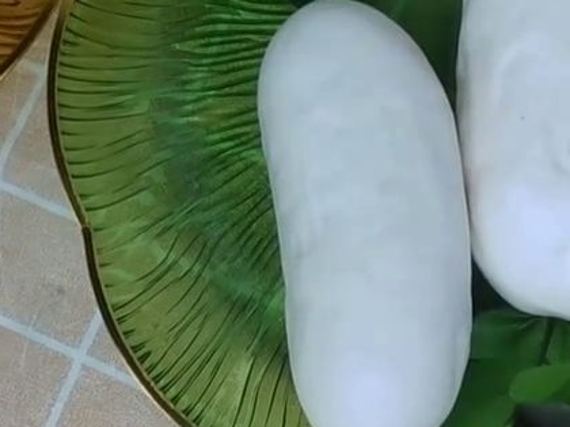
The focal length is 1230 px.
[request] How far from the camera would you say pixel (402, 133) is? Answer in a sentence.
[reply] It's about 322 millimetres away.
[request] Please estimate how far pixel (120, 167) lies from pixel (101, 347). Answer in a sentence.
[reply] They're about 57 millimetres apart.
[request] camera to pixel (382, 0) distance pls
Tell me briefly.
[reply] Close to 380 millimetres.
[request] Please tell me the depth of pixel (101, 347) as seen from the camera. Answer in a sentence.
[reply] The camera is 372 millimetres from pixel (101, 347).
[request] At what distance from the camera does pixel (15, 292) appear? Answer in a sentence.
[reply] It's 377 millimetres away.
[request] Tell me how far into the scene pixel (291, 144) sits, measured from the camera. Answer in a sentence.
[reply] I'd estimate 333 millimetres.
[request] Compute the depth of pixel (120, 167) in camera coordinates. Tell me briefly.
[reply] 356 millimetres from the camera.
